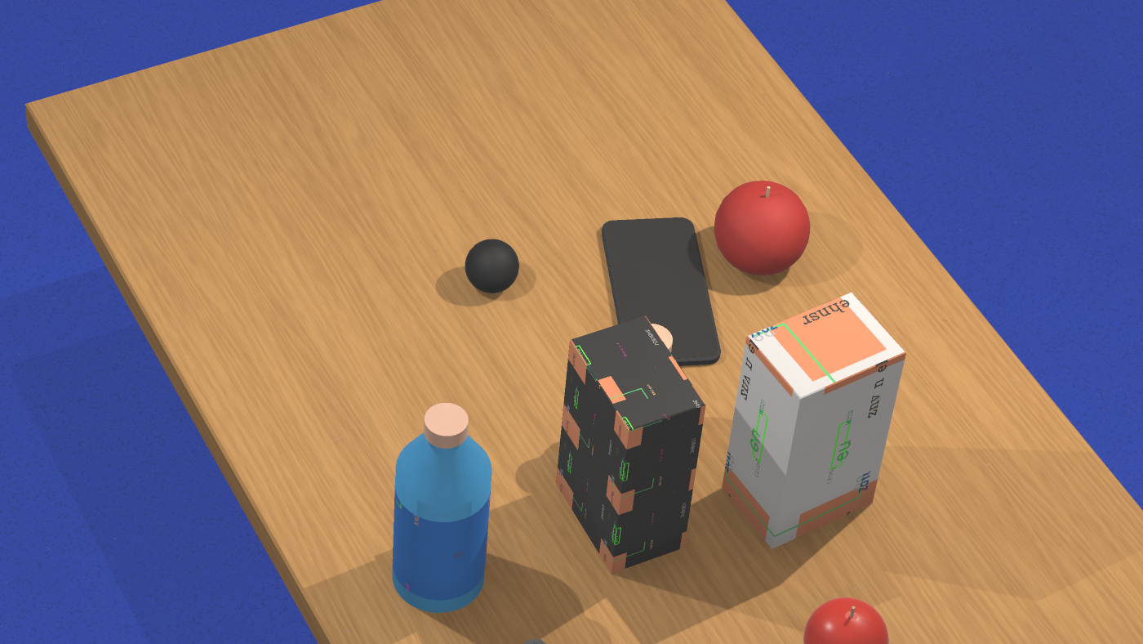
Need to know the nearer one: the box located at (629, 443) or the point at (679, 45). box located at (629, 443)
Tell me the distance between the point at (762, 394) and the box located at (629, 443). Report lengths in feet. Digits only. 0.4
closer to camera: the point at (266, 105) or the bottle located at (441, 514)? bottle located at (441, 514)
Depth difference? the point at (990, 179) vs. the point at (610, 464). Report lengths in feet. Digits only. 5.5
